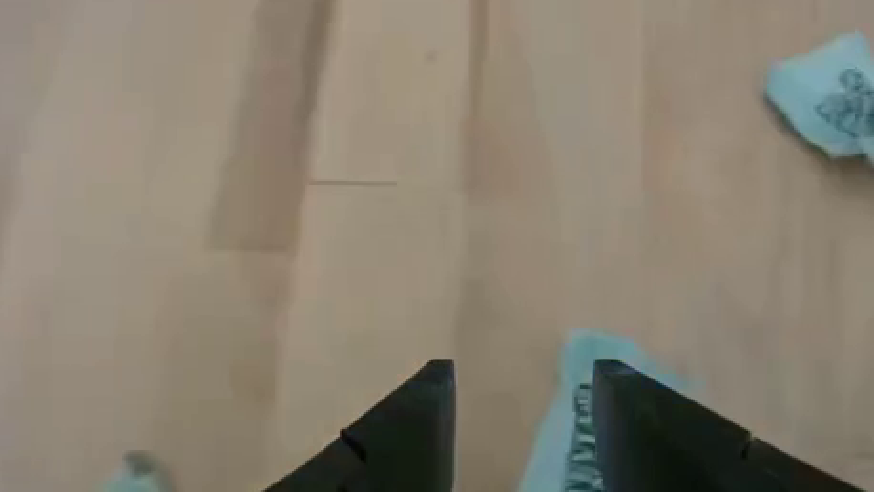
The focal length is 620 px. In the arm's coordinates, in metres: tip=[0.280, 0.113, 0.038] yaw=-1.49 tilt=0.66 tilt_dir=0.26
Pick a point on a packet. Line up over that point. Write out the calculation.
Packet: pixel (582, 475)
Where the gripper would land: (532, 407)
Offset right in the picture ≈ 0.011 m
Offset up in the picture ≈ -0.016 m
Picture right, in the arm's axes = (cos(yaw), sin(yaw)) = (cos(-1.49), sin(-1.49)) = (0.081, -0.997)
Picture up, in the arm's axes = (-sin(yaw), cos(yaw)) = (0.997, 0.081)
Move = offset right * picture right + offset up * picture up = 0.011 * (0.081, -0.997) + (-0.016) * (0.997, 0.081) = (-0.015, -0.012) m
Goal = tip + move = (0.280, 0.113) + (-0.015, -0.012) = (0.265, 0.101) m
Distance to move = sqrt((-0.015)^2 + (-0.012)^2) = 0.019 m
Lined up already (within 0.02 m)? 0.019 < 0.02, so yes
